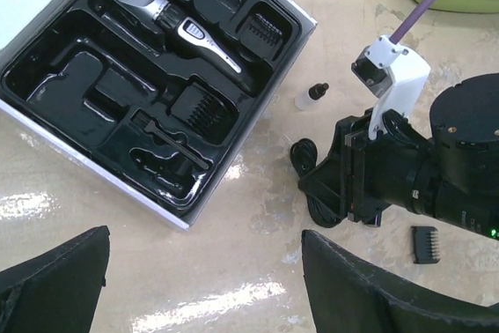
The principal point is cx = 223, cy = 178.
Locate the bottle relative to the gripper fingertips. Express the answer as x, y, z in m on the camera axes x forward, y left, z up.

(0.256, -0.109, 0.117)

